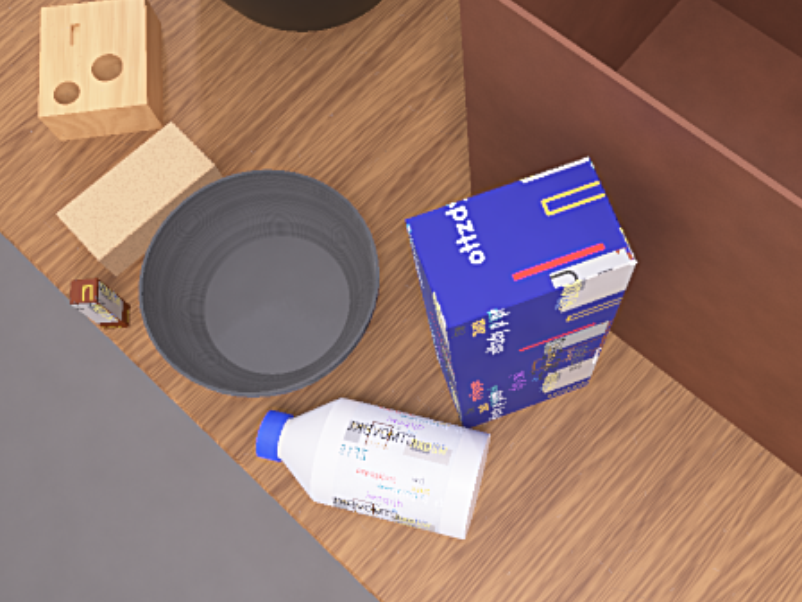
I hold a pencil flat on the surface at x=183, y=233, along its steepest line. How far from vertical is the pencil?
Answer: About 21°
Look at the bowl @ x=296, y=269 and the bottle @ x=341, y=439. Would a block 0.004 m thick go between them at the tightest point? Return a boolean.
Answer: True
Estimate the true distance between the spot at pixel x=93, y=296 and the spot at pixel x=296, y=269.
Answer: About 0.130 m
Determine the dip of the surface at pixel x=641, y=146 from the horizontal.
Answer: About 90°
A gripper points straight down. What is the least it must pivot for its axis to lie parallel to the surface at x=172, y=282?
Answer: About 29°
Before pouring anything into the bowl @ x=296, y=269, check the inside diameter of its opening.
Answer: About 0.147 m
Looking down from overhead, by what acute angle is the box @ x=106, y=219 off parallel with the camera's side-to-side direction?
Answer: About 43°
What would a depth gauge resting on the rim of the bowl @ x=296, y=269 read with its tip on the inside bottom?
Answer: About 0.049 m
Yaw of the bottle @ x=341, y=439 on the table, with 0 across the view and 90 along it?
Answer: About 16°
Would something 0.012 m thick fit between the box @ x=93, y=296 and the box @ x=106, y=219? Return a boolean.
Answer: True
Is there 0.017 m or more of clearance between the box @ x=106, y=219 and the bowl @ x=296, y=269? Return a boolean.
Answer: True
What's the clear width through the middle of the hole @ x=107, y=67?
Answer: About 0.023 m
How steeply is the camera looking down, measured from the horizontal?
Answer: About 70°
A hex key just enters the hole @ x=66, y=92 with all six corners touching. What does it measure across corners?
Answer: About 0.019 m
